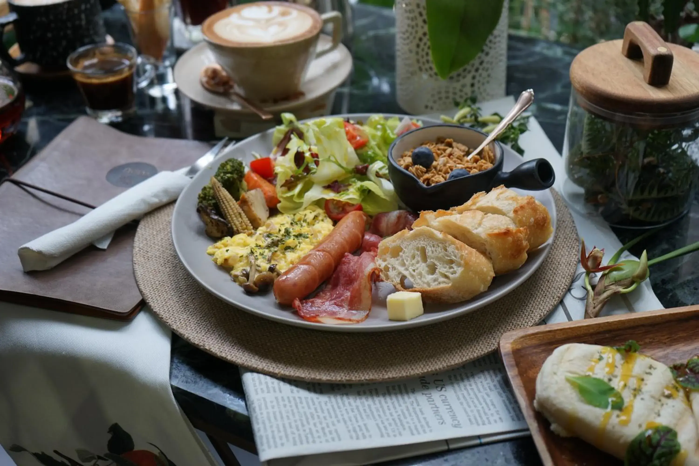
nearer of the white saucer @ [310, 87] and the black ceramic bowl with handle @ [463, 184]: The black ceramic bowl with handle.
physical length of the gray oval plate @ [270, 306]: 266 millimeters.
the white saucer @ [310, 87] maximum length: 175 millimeters.
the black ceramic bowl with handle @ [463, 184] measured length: 130 millimeters.
